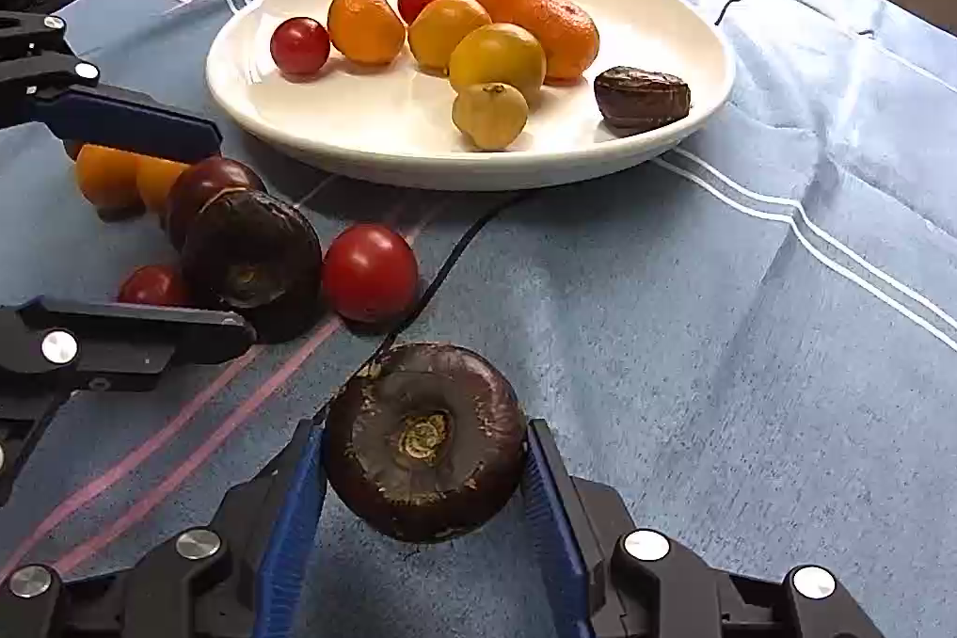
If the box drawn around the dark red fruit at (x=219, y=172) is expanded until it covers the dark brown round fruit at (x=422, y=444) too, which vertical edge of the box stays where it was, the right or left one?
Left.
Would panning the wrist camera slightly right bring the dark red fruit at (x=219, y=172) nearer the image centre?
No.
Pulled directly away from the camera, would the dark red fruit at (x=219, y=172) lead the way ahead of the dark brown round fruit at (x=422, y=444)?
Yes.
